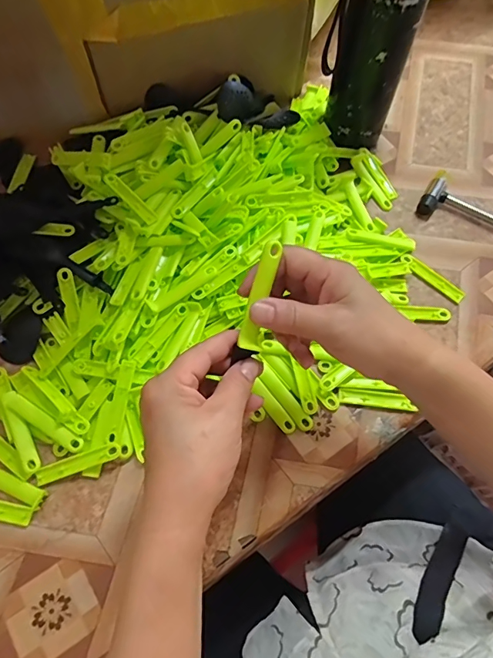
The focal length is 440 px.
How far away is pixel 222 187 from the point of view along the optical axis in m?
0.469

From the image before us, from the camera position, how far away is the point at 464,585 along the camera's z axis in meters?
0.397

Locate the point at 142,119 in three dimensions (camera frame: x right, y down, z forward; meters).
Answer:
(-0.118, -0.240, 0.502)

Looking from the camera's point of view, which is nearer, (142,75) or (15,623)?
(15,623)

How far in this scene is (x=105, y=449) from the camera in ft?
1.247

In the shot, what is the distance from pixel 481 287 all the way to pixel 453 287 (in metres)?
0.036

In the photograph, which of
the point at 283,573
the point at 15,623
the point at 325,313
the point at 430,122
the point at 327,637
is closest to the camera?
the point at 325,313

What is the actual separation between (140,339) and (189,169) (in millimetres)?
186

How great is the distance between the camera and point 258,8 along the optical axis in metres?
0.469

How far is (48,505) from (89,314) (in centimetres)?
17.3

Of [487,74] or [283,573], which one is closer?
[487,74]

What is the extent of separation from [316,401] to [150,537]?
0.212 meters

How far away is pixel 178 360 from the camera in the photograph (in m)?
0.277

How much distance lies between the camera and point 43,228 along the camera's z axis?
0.458m

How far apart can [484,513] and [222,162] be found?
48.0 centimetres

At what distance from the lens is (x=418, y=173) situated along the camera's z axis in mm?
533

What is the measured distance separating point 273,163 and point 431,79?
11.63 inches

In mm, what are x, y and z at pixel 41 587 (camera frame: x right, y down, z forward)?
(-162, 204, 347)

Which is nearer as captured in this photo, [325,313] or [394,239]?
[325,313]

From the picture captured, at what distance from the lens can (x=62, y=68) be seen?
1.498 ft

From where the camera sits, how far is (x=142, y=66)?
1.543 ft

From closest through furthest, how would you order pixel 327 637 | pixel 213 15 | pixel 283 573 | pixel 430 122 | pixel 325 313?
pixel 325 313, pixel 327 637, pixel 213 15, pixel 430 122, pixel 283 573

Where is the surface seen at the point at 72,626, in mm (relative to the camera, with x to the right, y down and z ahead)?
(-133, 227, 336)
